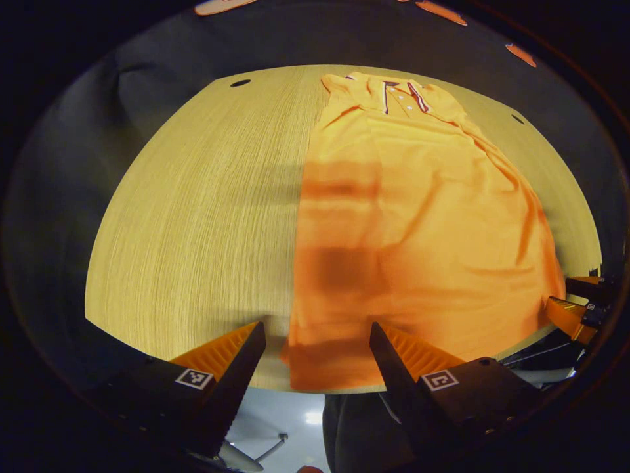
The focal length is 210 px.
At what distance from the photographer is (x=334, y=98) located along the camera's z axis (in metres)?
0.272

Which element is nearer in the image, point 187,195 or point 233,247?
point 233,247

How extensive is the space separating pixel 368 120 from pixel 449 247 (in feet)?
0.690

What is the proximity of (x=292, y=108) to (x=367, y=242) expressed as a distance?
0.274m

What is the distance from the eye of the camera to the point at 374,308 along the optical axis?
14.9 cm

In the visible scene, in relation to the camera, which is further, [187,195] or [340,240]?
[187,195]

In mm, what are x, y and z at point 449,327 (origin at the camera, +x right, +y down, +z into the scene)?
(113, 87, 135)

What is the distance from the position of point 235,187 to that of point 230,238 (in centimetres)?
6.8

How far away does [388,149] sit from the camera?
0.215 m

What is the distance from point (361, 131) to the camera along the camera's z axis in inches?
9.01

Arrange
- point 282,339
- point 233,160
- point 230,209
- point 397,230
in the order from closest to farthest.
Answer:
1. point 282,339
2. point 397,230
3. point 230,209
4. point 233,160

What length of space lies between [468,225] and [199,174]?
0.316 metres

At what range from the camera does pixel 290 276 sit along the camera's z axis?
166mm

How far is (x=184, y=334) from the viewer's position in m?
0.149

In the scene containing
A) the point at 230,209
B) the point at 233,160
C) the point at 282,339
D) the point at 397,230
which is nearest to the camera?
the point at 282,339

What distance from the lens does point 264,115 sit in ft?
0.902

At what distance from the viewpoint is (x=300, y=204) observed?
0.190 meters

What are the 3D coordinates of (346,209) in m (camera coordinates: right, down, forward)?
(0.028, -0.028, 0.185)

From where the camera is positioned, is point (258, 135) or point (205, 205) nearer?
point (205, 205)

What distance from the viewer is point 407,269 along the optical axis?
159 millimetres

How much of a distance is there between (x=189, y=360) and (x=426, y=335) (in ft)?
0.557

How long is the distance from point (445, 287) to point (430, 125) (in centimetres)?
26.0

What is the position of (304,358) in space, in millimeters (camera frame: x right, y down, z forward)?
(-9, 107, 137)
